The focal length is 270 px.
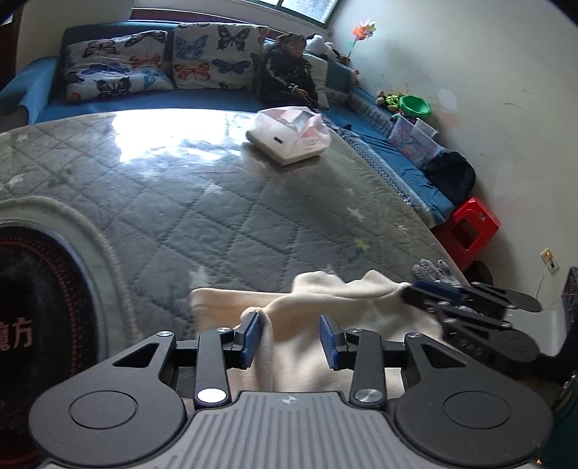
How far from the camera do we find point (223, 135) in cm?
36.7

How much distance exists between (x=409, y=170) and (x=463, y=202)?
0.458 meters

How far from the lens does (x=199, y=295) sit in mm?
187

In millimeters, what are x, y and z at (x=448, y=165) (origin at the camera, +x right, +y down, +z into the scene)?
(1107, -620, 1581)

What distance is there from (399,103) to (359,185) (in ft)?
6.224

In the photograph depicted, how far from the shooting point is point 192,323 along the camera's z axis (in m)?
0.183

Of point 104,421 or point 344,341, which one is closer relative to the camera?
point 104,421

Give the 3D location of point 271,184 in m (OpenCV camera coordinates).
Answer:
(-0.024, -0.086, 0.328)

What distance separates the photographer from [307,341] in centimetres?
18.6

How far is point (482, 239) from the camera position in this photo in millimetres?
1442

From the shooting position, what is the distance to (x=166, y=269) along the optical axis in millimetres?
201

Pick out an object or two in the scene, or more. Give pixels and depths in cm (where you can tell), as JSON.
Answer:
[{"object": "dark round inset", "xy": [39, 324]}, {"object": "grey glove", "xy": [431, 269], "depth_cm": 34.2}, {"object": "quilted grey bench", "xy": [216, 216], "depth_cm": 26.0}, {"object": "cream garment", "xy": [325, 299], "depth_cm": 20.5}, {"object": "tissue pack", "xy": [289, 135], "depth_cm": 34.4}]

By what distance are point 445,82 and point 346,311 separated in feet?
7.404

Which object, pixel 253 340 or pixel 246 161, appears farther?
pixel 246 161

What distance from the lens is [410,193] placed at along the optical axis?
1.370m

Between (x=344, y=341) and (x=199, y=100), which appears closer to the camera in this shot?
(x=344, y=341)

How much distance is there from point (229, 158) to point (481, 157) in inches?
77.69

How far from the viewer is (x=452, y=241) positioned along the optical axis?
5.075ft
